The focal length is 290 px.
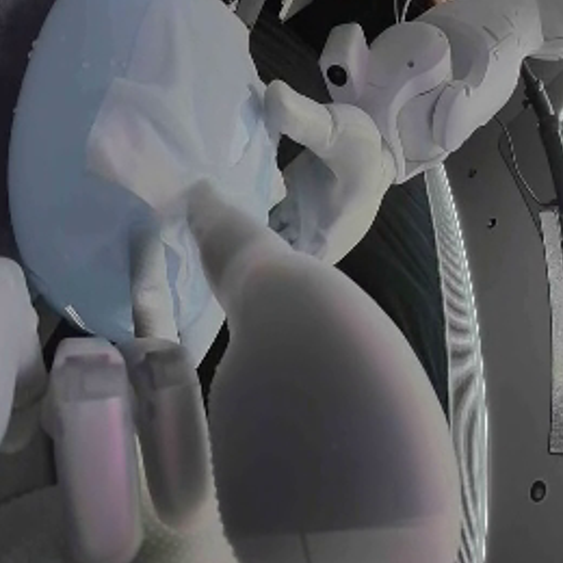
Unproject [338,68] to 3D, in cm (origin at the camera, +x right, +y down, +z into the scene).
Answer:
(5.5, -14.6, 23.2)

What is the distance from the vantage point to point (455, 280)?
169.1 cm

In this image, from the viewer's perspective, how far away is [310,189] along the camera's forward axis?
26.1 cm

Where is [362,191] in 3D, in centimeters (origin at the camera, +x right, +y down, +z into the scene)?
(7.0, -6.0, 24.4)

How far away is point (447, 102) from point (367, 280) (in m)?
1.108

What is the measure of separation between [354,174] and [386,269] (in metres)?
1.282

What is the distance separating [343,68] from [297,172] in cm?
8.6

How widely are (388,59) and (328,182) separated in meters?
0.110

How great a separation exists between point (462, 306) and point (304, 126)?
1765 millimetres

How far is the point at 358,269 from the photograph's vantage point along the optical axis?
4.278ft

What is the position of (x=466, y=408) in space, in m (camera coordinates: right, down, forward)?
(0.950, 0.472, 1.291)

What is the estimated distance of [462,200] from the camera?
1912 mm

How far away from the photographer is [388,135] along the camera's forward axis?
24.8 centimetres

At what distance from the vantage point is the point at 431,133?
253mm

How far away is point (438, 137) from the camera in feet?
0.813

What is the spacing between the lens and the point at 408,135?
0.262 metres

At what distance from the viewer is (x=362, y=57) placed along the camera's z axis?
23.7 cm
